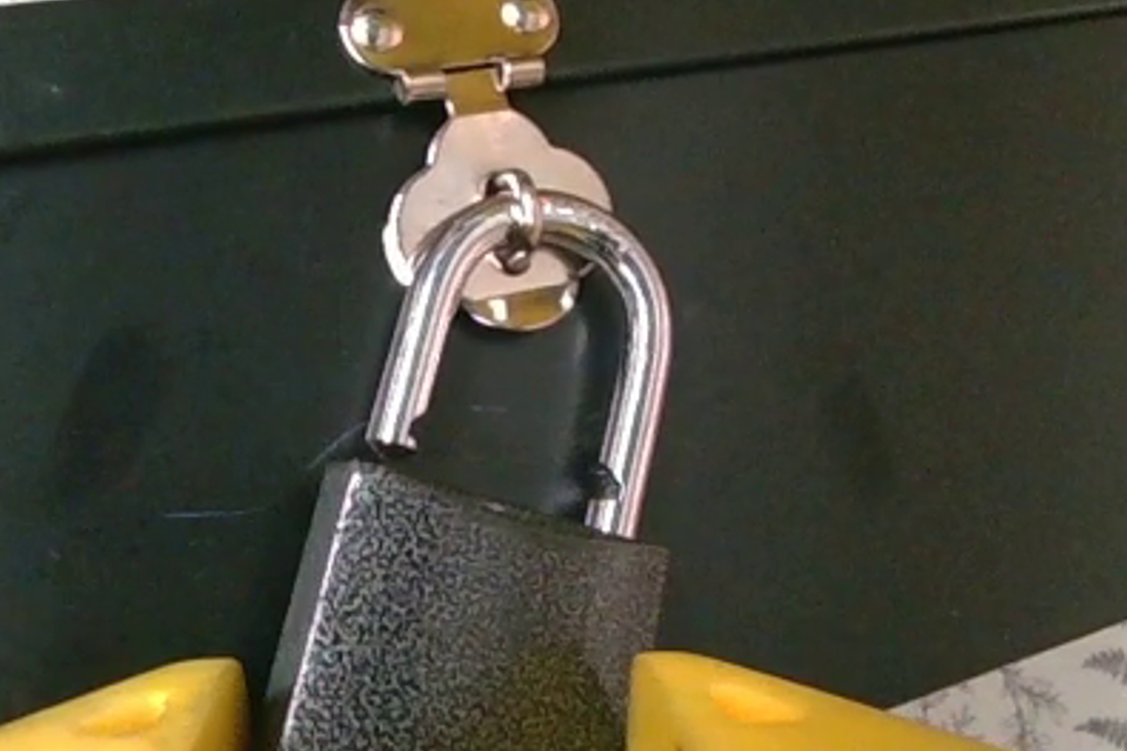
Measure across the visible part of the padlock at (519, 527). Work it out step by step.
Actual size ≈ 3.4 cm
Edges: (321, 493), (667, 554)
Size in pixels = √((667 − 321)² + (554 − 493)²) = 351 px
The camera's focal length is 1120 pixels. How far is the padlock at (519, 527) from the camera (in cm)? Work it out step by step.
Distance from the camera = focal length × actual size ÷ size in pixels = 1120 × 3.4 ÷ 351 = 10.8 cm
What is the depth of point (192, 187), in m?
0.128
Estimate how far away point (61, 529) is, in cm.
11.5
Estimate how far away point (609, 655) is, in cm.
10.4
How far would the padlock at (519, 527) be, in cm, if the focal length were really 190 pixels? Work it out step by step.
Distance from the camera = focal length × actual size ÷ size in pixels = 190 × 3.4 ÷ 351 = 1.8 cm
